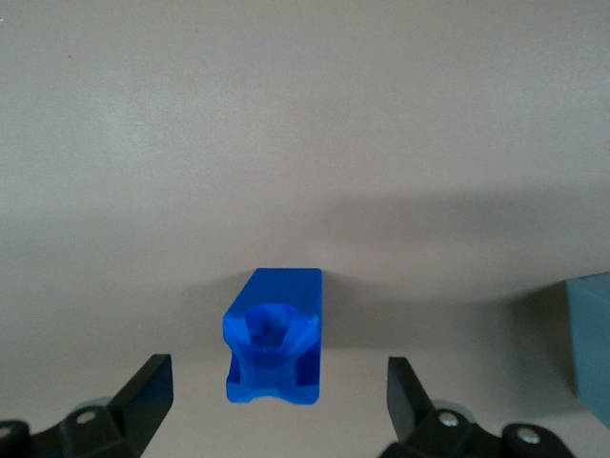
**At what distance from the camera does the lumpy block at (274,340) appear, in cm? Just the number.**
16.9

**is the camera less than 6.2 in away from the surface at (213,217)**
No.

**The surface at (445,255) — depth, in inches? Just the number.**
9.5

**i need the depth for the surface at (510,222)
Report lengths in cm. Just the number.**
23.6

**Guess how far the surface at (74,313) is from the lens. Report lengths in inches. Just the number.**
10.2

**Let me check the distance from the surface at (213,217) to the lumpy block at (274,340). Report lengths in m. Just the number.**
0.105

